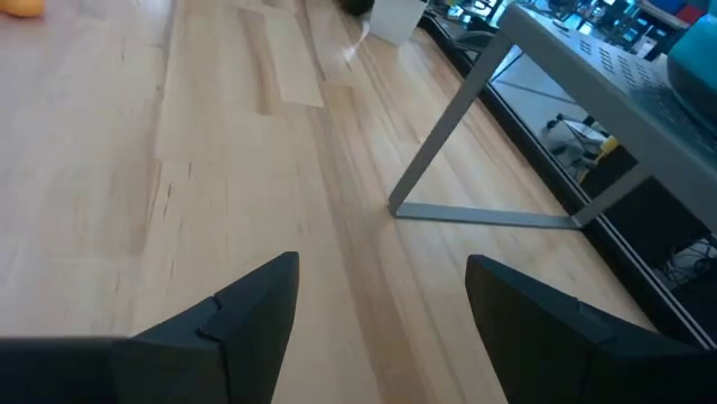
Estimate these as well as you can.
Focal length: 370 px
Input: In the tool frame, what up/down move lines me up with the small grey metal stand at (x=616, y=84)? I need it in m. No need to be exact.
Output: You'd move 0.05 meters up.
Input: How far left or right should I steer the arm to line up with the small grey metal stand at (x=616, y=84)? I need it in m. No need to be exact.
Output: 0.09 meters right, approximately.
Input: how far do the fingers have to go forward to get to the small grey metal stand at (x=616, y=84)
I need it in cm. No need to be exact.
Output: About 5 centimeters, forward only.
